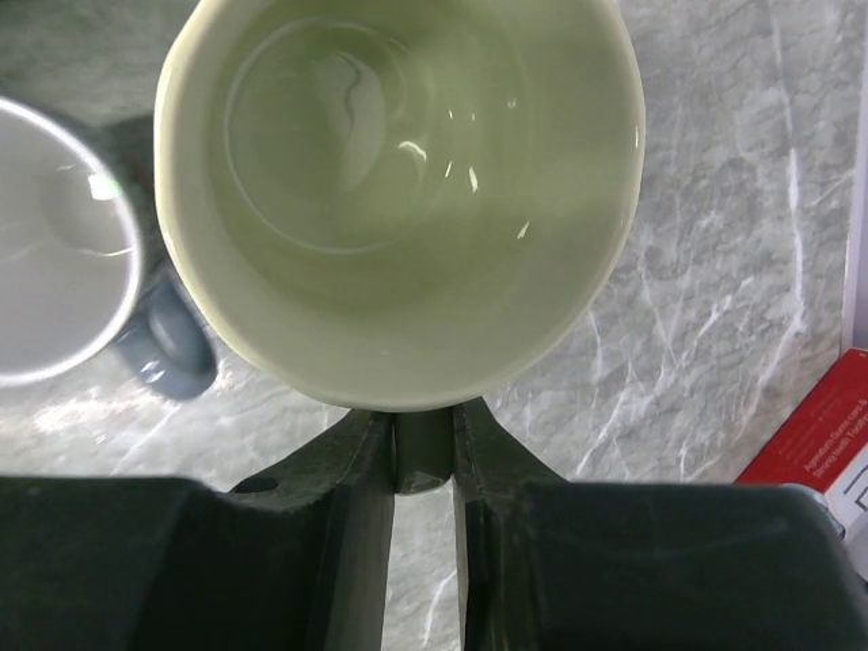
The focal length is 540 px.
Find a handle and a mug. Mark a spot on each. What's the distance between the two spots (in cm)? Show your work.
Handle: at (176, 365), depth ≈ 15.9 cm
Mug: at (399, 179), depth ≈ 16.3 cm
Offset across the image ≈ 8.7 cm
Depth offset = 16.3 - 15.9 = 0.4 cm
Distance = √(offset across the image² + depth offset²) = √(8.7² + 0.4²) = 8.7 cm
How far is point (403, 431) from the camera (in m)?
0.122
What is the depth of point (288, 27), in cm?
13.6
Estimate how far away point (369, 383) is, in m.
0.103
